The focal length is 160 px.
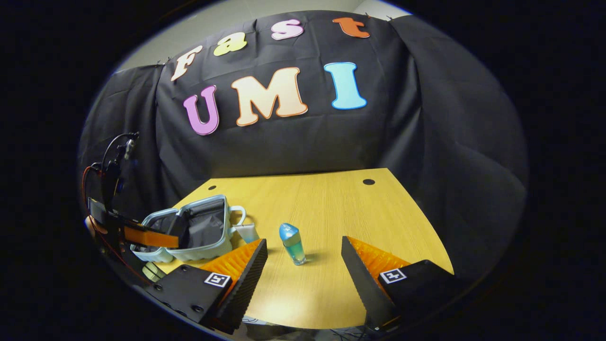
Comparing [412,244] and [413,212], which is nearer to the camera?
[412,244]

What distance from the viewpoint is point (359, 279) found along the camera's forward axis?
82 mm

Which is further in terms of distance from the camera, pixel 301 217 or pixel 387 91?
pixel 387 91

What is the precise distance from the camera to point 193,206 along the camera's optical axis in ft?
1.70

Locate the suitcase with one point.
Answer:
(194,229)

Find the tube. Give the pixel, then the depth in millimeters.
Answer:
[248,233], 317 millimeters

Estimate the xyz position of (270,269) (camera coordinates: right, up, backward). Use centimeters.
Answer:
(-8.3, -26.7, -30.8)

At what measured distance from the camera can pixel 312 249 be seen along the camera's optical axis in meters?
0.36

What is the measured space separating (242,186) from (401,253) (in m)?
0.78

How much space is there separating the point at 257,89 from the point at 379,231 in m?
0.85

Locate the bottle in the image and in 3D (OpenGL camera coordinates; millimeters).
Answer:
[292,244], at (-19, -149, -267)

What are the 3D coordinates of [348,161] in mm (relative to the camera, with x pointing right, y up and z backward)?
(234, 84, -757)

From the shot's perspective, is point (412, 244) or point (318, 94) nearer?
point (412, 244)

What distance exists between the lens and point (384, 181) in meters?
0.62

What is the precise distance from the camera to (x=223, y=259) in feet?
0.31

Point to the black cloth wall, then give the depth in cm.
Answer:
(303,142), 73.4 cm

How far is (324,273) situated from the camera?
0.928 ft

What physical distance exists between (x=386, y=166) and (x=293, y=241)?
2.337 ft

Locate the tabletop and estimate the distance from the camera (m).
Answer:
[360,213], 0.461 m

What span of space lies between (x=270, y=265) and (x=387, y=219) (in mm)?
370

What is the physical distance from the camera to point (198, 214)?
1.721 feet

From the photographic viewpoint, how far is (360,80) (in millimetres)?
562
